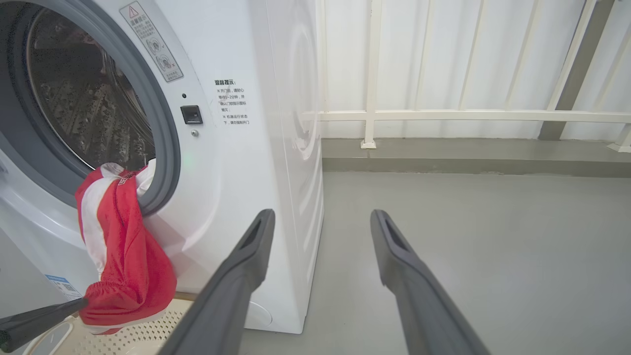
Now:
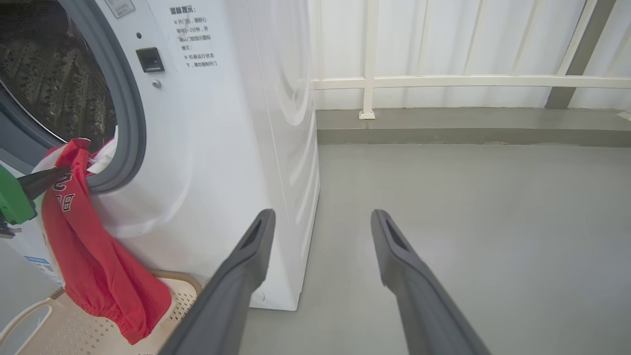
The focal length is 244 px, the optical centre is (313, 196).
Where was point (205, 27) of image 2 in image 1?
[242, 96]
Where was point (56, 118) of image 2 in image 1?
[86, 147]
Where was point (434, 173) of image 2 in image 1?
[432, 201]
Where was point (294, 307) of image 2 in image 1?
[300, 330]
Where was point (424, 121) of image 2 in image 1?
[422, 151]
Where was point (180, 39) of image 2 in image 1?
[221, 103]
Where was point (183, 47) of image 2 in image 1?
[223, 109]
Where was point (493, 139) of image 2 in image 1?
[488, 169]
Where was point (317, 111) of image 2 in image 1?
[322, 140]
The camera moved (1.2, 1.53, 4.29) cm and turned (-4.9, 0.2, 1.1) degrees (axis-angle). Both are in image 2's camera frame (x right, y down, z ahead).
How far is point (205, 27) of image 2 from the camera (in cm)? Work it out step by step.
Same point in image 1: (242, 96)
Lens distortion: small
With the camera's turn undone = (242, 96) rotated by (4.9, -0.2, -1.1) degrees = (236, 72)
Shift in y = 72 - 27 = 45 px
Pixels from centre = 72 - 196 = -124 px
Depth = (focal length * move down - pixels from centre * move ahead) / shift = (244 * 1.53 - (-124) * 4.29) / 45 = (373.32 - (-531.96)) / 45 = 905.28 / 45 = 20.1 cm
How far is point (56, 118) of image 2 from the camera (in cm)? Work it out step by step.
Same point in image 1: (86, 147)
Lens distortion: too large to triangulate
Depth by eye ≈ 48.3 cm
